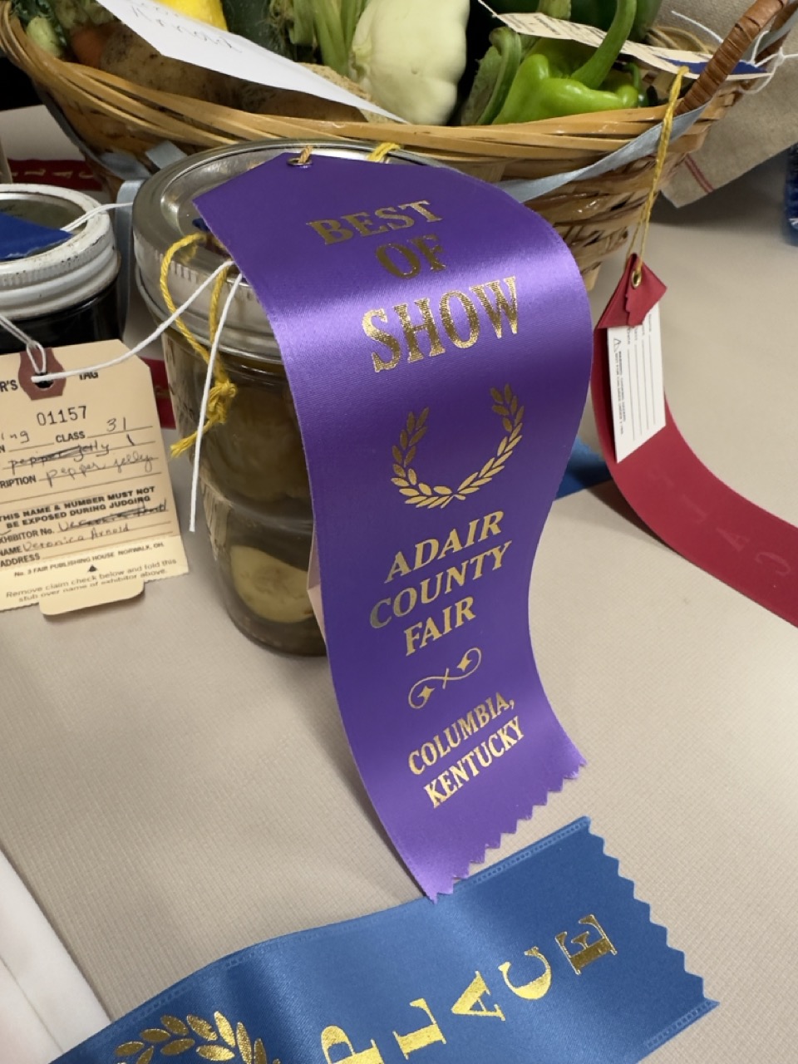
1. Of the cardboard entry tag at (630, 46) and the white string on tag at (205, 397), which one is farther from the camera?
the cardboard entry tag
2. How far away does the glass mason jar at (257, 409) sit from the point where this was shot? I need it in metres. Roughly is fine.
approx. 0.28m
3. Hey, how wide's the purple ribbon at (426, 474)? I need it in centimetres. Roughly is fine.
approx. 6cm
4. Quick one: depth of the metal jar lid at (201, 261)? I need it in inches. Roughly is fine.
approx. 10in
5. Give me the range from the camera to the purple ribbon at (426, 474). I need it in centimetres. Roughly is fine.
approx. 26cm
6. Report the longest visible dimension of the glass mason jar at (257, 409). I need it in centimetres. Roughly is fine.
approx. 12cm
